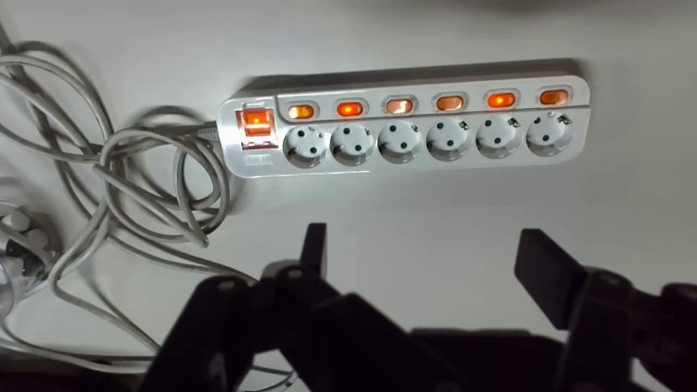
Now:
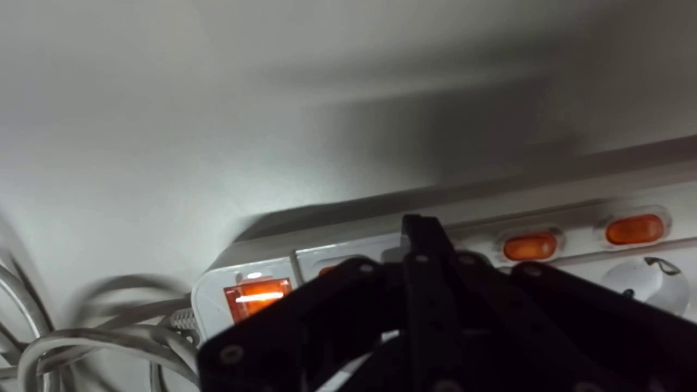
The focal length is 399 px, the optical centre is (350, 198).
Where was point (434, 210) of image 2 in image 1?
[354, 85]
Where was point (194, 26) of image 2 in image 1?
out of view
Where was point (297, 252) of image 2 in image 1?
[278, 96]
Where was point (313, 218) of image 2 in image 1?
[288, 83]
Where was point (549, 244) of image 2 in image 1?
[409, 106]
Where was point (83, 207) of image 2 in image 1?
[145, 56]
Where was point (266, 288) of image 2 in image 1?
[258, 113]
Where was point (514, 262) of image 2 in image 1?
[390, 113]
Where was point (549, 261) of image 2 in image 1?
[408, 115]
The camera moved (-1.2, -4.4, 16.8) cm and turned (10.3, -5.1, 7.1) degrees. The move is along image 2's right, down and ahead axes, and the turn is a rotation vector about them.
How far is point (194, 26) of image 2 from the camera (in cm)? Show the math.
Match in image 1: out of view, so can't triangulate
Depth: about 19.4 cm
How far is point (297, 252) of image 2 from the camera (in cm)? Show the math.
Match in image 1: (278, 96)
Lens distortion: small
With the camera's turn undone = (278, 96) rotated by (-10.3, 5.1, -7.1) degrees = (308, 178)
Parallax in y = 178 - 252 = -74 px
Pixels from centre = 178 - 198 = -20 px
Depth = (focal length * move down - pixels from centre * move ahead) / parallax = (399 * (-4.4) - (-20) * 16.8) / (-74) = (-1755.6 - (-336)) / (-74) = -1419.6 / (-74) = 19.2 cm
